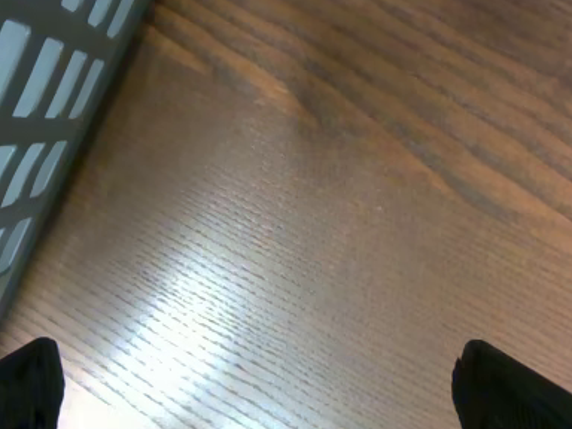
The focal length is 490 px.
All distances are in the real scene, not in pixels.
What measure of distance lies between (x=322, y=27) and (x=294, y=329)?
151 millimetres

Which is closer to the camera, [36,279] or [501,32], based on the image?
[501,32]

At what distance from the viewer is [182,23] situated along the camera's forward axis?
23.3 centimetres

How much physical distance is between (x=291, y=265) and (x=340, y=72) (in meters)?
0.098

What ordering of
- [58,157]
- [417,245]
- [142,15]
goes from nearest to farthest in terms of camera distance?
[58,157] → [142,15] → [417,245]

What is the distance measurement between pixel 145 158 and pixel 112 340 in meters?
0.098

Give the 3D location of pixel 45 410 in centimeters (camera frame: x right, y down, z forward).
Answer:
(-4.7, 3.8, 9.2)

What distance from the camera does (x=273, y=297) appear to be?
0.813ft

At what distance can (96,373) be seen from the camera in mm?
256

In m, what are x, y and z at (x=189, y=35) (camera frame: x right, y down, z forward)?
(-0.048, -0.089, 0.234)

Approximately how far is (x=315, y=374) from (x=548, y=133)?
164 mm

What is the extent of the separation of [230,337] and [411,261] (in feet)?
0.326

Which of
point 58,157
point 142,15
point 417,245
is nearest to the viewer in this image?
point 58,157

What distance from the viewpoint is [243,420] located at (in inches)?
10.08

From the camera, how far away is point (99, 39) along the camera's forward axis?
175mm

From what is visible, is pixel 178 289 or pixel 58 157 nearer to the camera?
pixel 58 157

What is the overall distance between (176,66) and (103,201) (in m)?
0.079

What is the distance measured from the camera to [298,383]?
253 mm

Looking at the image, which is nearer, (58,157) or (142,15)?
(58,157)

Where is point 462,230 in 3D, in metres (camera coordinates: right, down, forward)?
(0.085, 0.007, 0.241)

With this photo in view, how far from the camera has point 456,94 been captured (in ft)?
0.768

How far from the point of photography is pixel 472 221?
24.1 centimetres

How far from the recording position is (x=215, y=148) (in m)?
0.240
